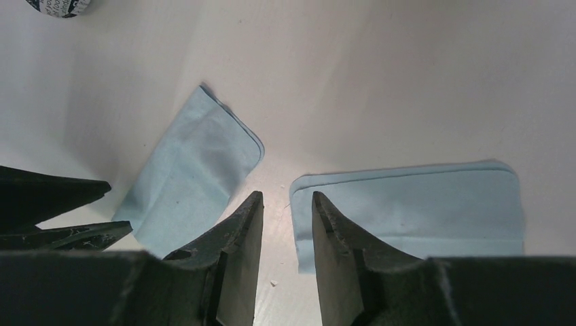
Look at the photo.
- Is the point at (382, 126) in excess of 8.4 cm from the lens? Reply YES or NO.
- YES
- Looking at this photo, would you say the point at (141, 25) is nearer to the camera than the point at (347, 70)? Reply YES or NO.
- NO
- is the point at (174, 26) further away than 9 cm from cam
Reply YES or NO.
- YES
